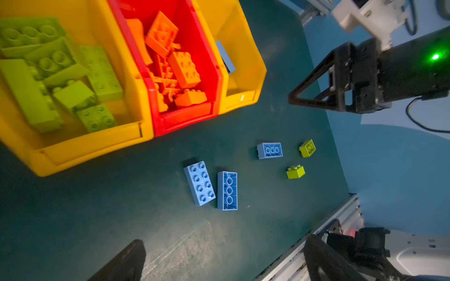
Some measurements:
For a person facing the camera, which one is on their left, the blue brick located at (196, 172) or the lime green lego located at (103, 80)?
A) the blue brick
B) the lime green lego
A

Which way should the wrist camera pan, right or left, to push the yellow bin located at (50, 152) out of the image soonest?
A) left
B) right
B

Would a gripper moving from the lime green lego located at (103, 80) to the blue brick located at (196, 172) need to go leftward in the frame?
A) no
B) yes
A

